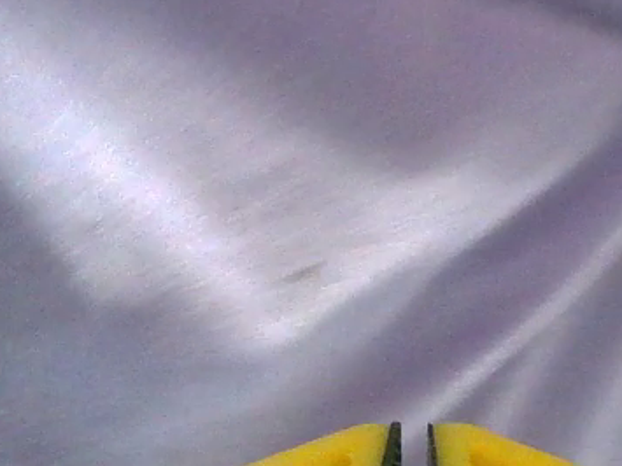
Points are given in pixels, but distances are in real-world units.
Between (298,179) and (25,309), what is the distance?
5.1 cm

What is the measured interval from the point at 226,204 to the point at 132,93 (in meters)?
0.026

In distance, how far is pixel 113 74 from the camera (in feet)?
0.376

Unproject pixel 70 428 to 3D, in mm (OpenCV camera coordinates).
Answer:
(-43, 35, 134)

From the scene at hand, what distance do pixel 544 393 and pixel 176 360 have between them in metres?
0.097

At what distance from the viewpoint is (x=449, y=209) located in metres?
0.146

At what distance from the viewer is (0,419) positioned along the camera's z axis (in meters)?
0.129

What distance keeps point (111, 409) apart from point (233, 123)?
5.8 centimetres

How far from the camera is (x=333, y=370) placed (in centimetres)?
15.0

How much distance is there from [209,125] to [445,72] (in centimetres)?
4.8

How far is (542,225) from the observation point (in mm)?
157

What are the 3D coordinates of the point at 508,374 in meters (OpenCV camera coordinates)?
(0.050, 0.035, 0.170)

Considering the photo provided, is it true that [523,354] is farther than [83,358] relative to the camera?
Yes

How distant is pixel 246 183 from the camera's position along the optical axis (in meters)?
0.129

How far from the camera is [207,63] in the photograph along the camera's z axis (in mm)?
119

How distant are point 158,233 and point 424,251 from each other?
2.19 inches

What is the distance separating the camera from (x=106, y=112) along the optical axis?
116 mm

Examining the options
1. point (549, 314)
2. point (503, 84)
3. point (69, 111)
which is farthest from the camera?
point (549, 314)

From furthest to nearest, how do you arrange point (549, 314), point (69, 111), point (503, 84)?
point (549, 314) → point (503, 84) → point (69, 111)

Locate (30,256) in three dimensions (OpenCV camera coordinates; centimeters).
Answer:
(-4.6, 0.4, 12.0)

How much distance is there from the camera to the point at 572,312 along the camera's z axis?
6.71 inches

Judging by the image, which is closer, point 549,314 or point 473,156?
point 473,156

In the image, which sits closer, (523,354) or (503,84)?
(503,84)
